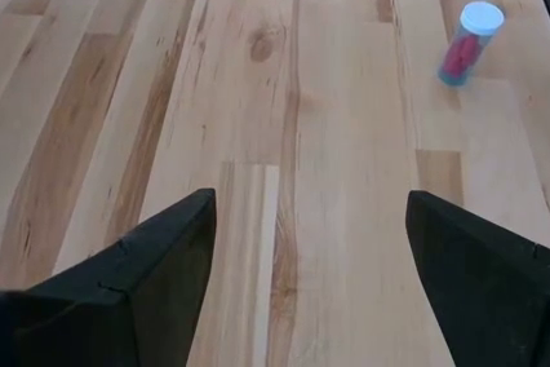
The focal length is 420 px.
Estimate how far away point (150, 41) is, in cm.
35.1
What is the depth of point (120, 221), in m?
0.269
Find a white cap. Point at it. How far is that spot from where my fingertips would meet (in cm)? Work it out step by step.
Where the fingertips would meet: pixel (320, 211), depth ≈ 11.0 cm
White cap: pixel (480, 18), depth ≈ 27.8 cm
Forward = object depth − fingertip depth = 27.8 − 11.0 = 16.8 cm
Right of the fingertips ≈ 12.3 cm
Down from the fingertips ≈ -9.9 cm
Total distance = √(forward² + right² + down²) = √(16.8² + 12.3² + (-9.9)²) = 23.1 cm
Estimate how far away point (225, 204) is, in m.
0.274
